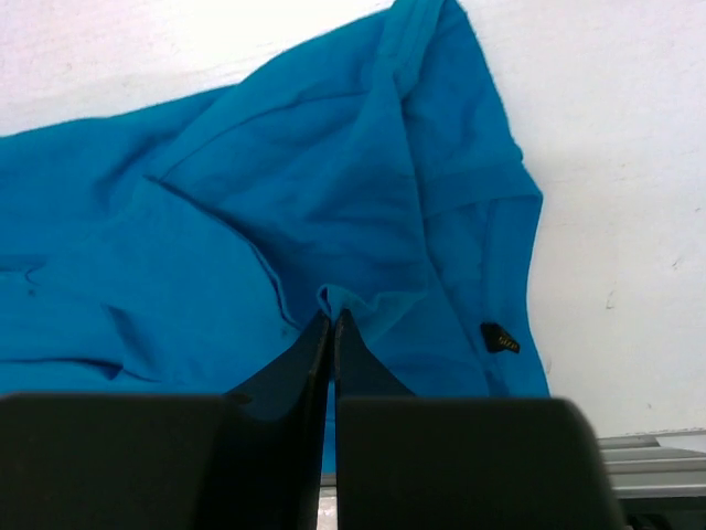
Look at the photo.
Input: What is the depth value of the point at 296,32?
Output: about 177 millimeters
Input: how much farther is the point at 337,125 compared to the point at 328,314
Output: about 42 millimeters
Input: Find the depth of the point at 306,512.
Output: about 76 millimeters
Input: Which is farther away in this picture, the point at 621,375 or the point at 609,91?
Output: the point at 621,375
